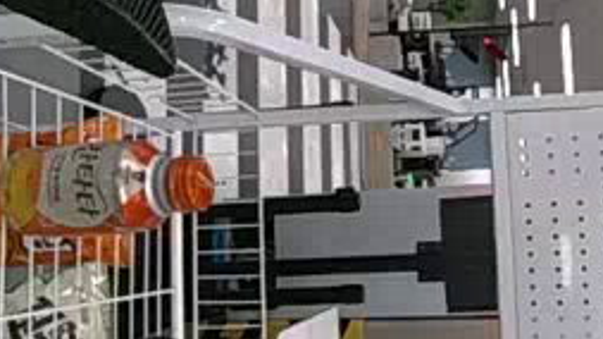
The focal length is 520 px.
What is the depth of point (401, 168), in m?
7.70
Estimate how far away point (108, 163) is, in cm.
32.7
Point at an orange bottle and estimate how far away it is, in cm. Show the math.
Pixel: (94, 189)
Endpoints: (0, 196), (214, 179)
Size in the image = √((214 − 0)² + (196 − 179)²) = 215 px
True size ≈ 13.5 cm
Distance = focal length × true size ÷ size in the image = 520 × 13.5 ÷ 215 = 32.7 cm
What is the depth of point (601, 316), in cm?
49.4
